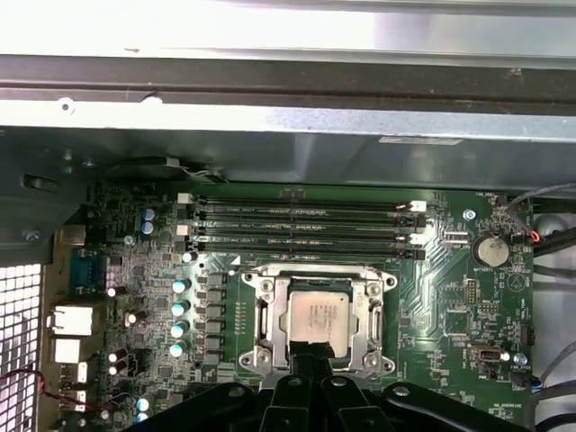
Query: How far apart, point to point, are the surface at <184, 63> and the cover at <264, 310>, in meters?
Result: 0.174 meters.
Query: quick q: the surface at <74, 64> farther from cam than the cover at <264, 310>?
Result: No.
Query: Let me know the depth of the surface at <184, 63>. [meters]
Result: 0.091 meters.
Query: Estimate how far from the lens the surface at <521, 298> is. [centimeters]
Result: 23.5 centimeters.
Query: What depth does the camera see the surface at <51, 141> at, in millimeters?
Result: 153 millimeters.
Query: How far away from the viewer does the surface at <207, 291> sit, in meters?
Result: 0.232 meters.
